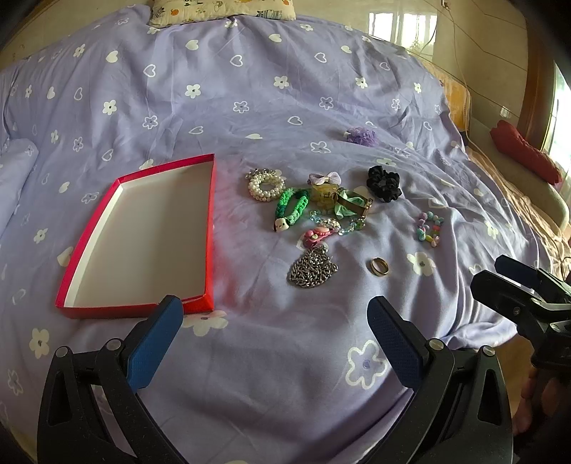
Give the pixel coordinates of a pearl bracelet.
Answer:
(266, 186)

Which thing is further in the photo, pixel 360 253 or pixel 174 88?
pixel 174 88

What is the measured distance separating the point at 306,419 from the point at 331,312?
92 millimetres

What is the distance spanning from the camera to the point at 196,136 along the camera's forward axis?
1.449 ft

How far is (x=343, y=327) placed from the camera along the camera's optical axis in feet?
0.526

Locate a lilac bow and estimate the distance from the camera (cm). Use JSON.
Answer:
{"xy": [322, 179], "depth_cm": 30.3}

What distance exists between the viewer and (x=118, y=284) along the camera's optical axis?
0.212 meters

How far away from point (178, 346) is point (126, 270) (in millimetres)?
149

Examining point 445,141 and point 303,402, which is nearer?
point 303,402

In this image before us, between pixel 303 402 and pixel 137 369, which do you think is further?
pixel 303 402

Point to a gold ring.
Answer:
(379, 266)

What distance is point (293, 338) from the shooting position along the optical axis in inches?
6.01

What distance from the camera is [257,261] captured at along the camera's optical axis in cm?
23.3

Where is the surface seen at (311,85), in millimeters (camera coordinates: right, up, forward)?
(101, 421, 516)

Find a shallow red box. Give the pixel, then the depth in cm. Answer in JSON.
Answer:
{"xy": [207, 228], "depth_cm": 22.7}

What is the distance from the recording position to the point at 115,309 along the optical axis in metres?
0.160

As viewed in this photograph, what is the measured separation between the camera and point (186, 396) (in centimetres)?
11.3

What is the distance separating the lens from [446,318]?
16.1 centimetres

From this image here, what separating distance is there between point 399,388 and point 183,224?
308mm

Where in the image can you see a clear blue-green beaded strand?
(335, 224)

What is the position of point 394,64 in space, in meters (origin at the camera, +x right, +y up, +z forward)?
(0.407, 0.581, 0.501)

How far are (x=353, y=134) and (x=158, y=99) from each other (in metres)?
0.500

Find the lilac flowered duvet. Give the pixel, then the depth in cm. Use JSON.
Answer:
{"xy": [249, 357], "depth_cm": 14.1}
